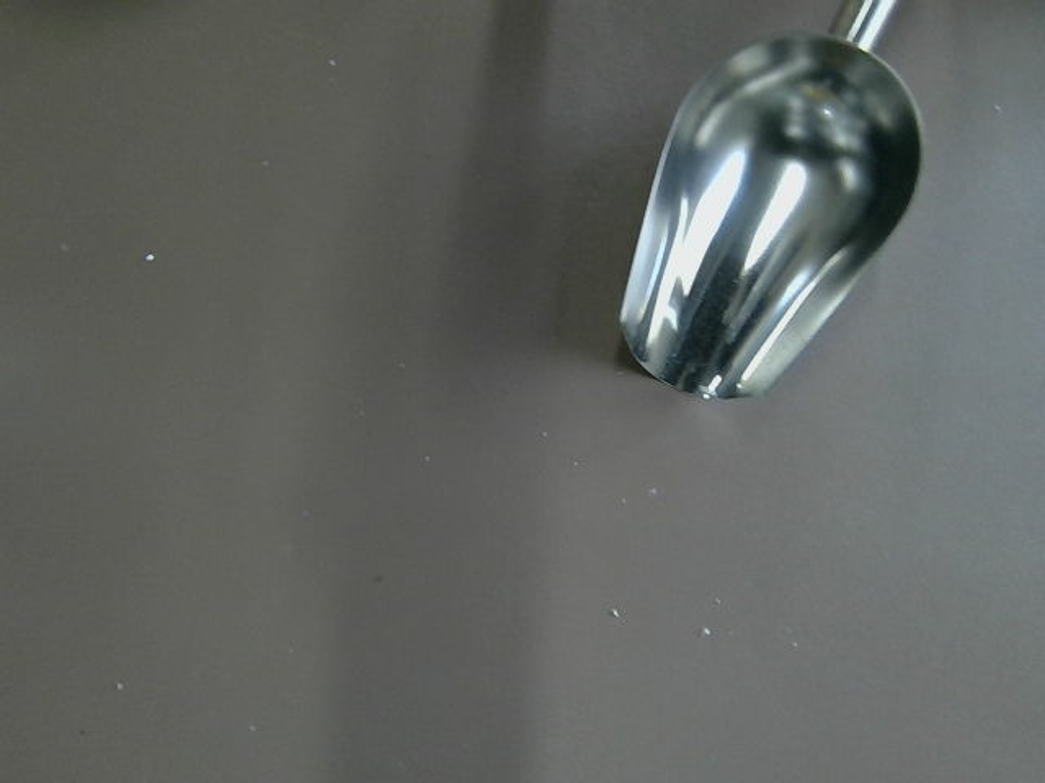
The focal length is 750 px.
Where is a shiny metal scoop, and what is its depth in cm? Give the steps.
Location: (789, 170)
Endpoints: (645, 367), (868, 51)
Span in pixels = √((868 - 645)² + (367 - 51)²) = 387 px
Actual span ≈ 15.2 cm
Distance from the camera = focal length · actual span / span in pixels = 750 · 15.2 / 387 = 29.5 cm
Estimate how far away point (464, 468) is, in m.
0.339
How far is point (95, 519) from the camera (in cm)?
35.0
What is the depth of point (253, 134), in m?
0.355
